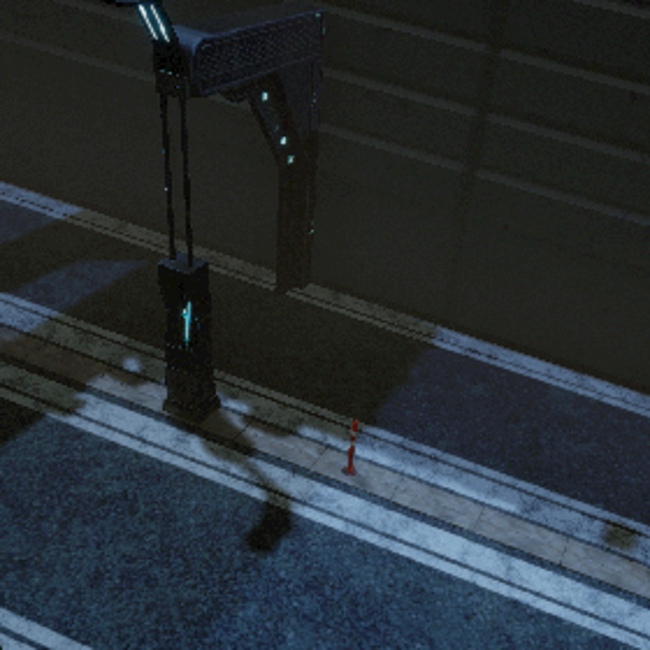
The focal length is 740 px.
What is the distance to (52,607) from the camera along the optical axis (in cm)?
851

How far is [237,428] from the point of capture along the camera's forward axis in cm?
1132

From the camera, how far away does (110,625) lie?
8.32 m

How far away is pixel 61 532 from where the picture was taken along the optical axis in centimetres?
945

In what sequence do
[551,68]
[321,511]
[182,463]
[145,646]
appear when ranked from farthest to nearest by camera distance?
[551,68], [182,463], [321,511], [145,646]

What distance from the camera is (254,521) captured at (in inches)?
384

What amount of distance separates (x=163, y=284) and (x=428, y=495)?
15.0 feet

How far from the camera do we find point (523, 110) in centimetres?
1187

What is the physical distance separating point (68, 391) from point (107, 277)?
3.52m

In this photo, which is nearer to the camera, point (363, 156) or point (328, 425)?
point (328, 425)

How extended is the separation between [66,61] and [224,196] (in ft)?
12.1

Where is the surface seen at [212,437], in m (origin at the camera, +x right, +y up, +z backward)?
(-1.59, -1.71, -11.18)

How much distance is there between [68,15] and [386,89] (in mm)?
6276

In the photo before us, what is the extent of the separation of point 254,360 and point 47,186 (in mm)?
7634

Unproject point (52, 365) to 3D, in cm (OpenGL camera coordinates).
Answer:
(-413, -73, -1236)

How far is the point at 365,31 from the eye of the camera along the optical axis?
1260 centimetres

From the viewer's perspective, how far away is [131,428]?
11.2 m

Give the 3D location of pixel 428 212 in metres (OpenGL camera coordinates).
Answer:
(1.94, 1.96, -13.64)

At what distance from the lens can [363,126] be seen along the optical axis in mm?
13311

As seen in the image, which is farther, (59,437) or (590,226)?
(590,226)

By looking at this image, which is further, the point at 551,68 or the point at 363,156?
the point at 363,156

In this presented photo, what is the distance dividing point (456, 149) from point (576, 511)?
6288mm

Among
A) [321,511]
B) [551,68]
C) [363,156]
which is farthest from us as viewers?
[363,156]
